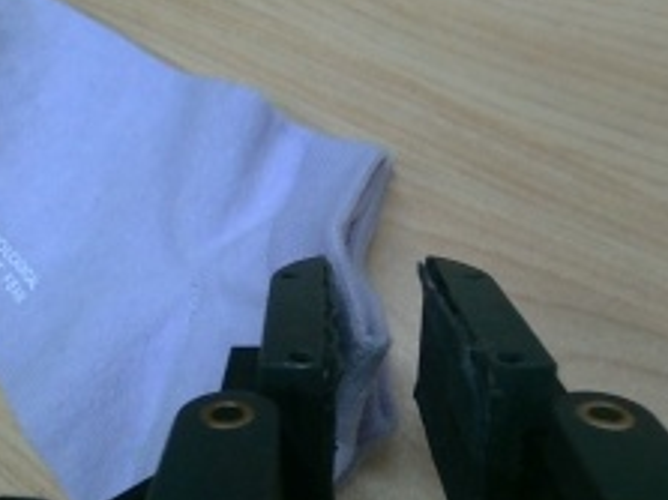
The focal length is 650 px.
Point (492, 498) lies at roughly 3.0 inches from the camera.
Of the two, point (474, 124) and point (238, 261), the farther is point (474, 124).
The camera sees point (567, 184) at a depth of 5.7 inches.
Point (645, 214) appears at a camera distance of 5.5 inches.
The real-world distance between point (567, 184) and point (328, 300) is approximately 3.1 inches.
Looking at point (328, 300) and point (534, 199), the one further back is point (534, 199).
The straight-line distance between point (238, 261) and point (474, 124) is 2.6 inches.
